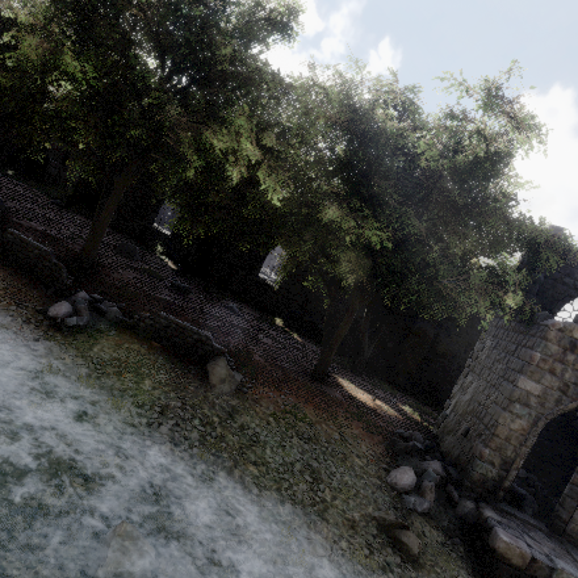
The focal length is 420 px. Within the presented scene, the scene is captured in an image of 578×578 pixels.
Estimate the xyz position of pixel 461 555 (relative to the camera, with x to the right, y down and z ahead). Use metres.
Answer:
(4.65, 7.14, 11.12)

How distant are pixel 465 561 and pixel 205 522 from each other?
7362 millimetres

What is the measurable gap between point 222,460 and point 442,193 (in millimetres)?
10407

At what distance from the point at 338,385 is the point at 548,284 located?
9.98 metres

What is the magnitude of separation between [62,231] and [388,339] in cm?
1912

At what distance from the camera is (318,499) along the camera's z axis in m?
10.5

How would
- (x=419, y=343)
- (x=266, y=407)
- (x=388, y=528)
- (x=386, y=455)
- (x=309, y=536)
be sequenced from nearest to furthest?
(x=309, y=536), (x=388, y=528), (x=266, y=407), (x=386, y=455), (x=419, y=343)

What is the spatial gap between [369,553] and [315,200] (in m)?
10.3

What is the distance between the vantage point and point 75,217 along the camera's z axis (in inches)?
954

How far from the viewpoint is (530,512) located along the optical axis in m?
13.1

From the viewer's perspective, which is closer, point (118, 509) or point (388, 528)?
point (118, 509)

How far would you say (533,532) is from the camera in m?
12.1

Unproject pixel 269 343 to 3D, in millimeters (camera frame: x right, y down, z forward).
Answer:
(-819, 2446, 18758)

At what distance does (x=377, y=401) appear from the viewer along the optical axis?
1881 cm

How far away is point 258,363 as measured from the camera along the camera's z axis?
49.7 feet

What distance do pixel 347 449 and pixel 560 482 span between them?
36.5 feet

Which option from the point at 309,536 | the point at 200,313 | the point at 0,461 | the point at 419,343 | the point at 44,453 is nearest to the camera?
the point at 0,461

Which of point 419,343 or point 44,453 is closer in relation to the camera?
point 44,453

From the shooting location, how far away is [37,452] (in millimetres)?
8108

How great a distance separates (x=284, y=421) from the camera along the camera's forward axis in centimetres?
1278

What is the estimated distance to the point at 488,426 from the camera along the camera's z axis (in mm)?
13430

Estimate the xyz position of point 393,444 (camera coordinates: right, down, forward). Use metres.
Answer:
(3.63, 5.39, 14.42)

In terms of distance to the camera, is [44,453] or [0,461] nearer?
[0,461]
